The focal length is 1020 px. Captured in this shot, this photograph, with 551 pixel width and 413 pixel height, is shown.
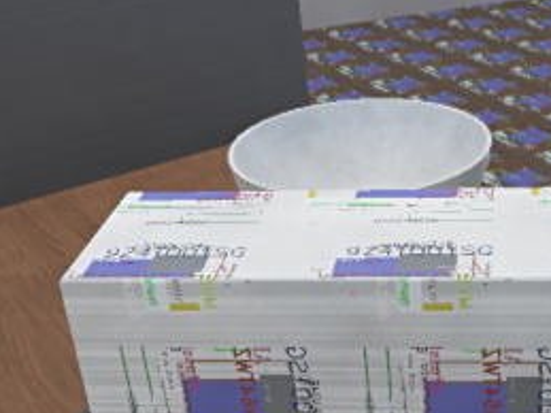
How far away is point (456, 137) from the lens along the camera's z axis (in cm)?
77.3

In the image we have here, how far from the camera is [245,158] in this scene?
0.765m

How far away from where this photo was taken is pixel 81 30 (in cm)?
91.8

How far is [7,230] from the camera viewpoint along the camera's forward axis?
83.8 centimetres

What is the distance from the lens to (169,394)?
0.306 m

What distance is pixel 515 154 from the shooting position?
272.4cm

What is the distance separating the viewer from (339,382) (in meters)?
0.293
